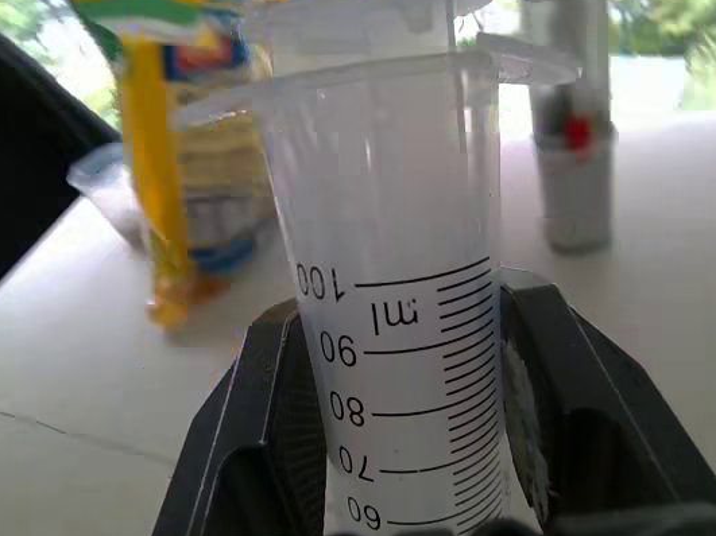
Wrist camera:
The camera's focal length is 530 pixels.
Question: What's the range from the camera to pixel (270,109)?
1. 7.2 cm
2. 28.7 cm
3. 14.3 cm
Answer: 1.

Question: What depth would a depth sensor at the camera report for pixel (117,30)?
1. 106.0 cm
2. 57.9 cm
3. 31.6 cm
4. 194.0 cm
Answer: 3.

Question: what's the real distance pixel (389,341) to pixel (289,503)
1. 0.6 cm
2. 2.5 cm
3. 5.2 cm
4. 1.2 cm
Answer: 2.

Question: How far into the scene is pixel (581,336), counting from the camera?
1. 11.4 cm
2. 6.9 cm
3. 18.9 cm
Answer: 2.

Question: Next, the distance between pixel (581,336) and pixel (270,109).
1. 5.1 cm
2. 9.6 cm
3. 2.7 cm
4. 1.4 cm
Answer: 1.

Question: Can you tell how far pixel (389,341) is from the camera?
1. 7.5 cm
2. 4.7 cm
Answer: 1.

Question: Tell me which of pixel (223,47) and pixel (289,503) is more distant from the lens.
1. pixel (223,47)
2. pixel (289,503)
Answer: 1.

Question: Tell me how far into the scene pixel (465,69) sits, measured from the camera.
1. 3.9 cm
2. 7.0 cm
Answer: 2.

